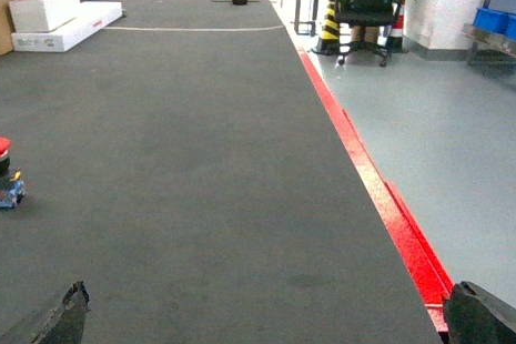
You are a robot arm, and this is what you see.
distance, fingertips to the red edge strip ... 0.388 metres
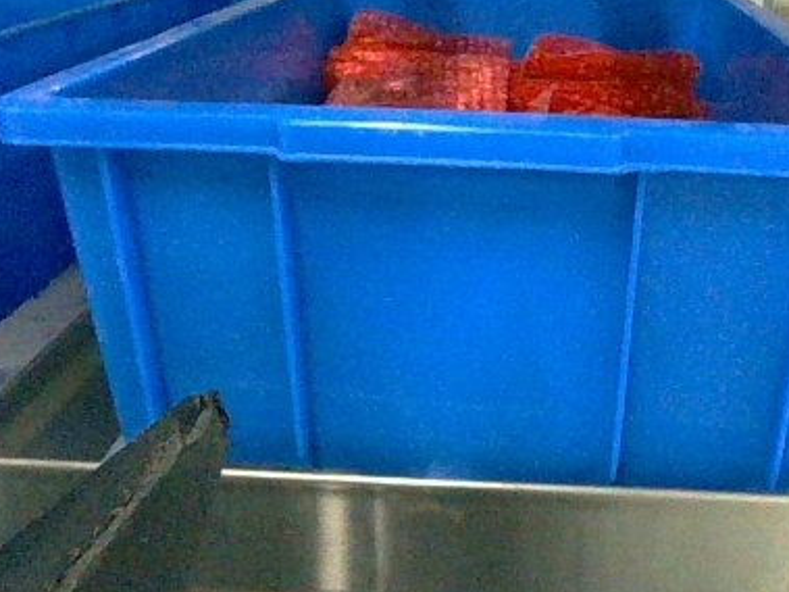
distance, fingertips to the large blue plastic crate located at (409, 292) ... 0.234 metres
